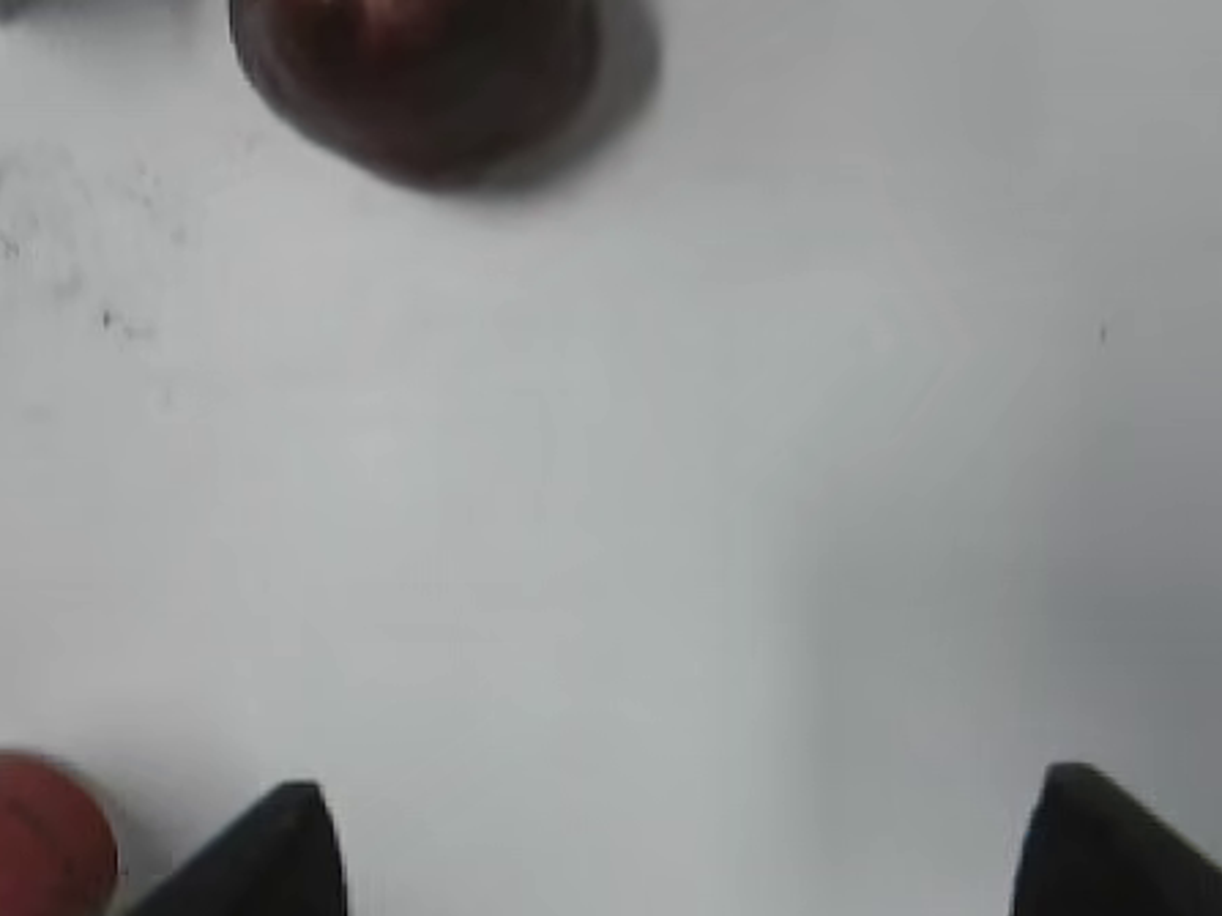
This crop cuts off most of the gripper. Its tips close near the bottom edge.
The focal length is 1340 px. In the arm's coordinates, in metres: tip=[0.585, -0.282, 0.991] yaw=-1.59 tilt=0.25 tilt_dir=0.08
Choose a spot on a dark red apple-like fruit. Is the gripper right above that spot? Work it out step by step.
Dark red apple-like fruit: pixel (419, 88)
Going straight down, the gripper lands at: (694, 560)
Gap right in the picture ≈ -0.048 m
Gap up in the picture ≈ 0.094 m
Picture right, in the arm's axes = (cos(yaw), sin(yaw)) = (cos(-1.59), sin(-1.59)) = (-0.019, -1.000)
Picture up, in the arm's axes = (-sin(yaw), cos(yaw)) = (1.000, -0.019)
Move = gap right · picture right + gap up · picture up = -0.048 · (-0.019, -1.000) + 0.094 · (1.000, -0.019) = (0.095, 0.046) m
Goal = tip + move = (0.585, -0.282) + (0.095, 0.046) = (0.680, -0.236) m
Length of the move = √(0.095² + 0.046²) = 0.106 m
Lined up (within 0.02 m)? 0.106 ≥ 0.02, so no
